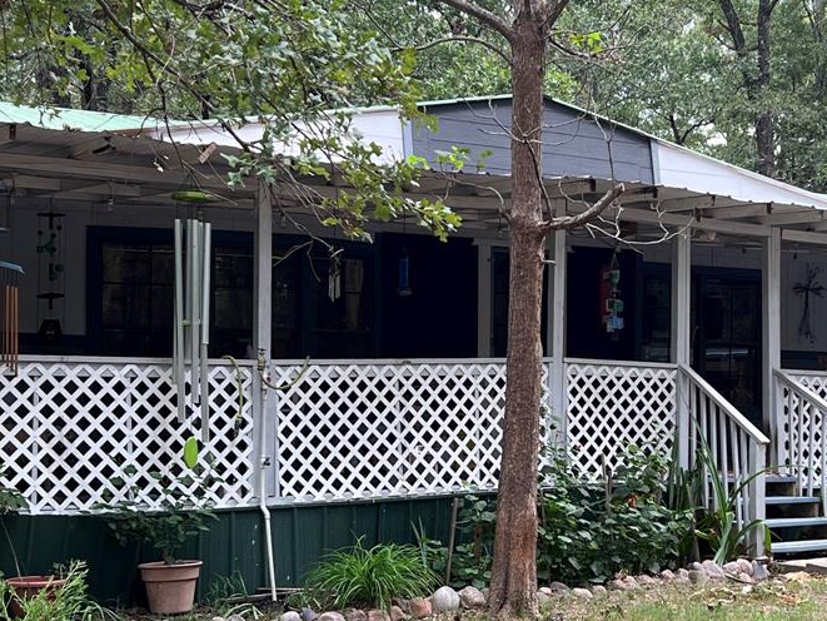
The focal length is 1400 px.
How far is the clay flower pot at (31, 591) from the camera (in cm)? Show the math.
Endpoints: (6, 584), (63, 584)
True size: about 32.8 cm
Size in pixels = 63 - 6 = 57 px
Depth = focal length * true size / size in pixels = 1400 * 32.8 / 57 = 805.6 cm
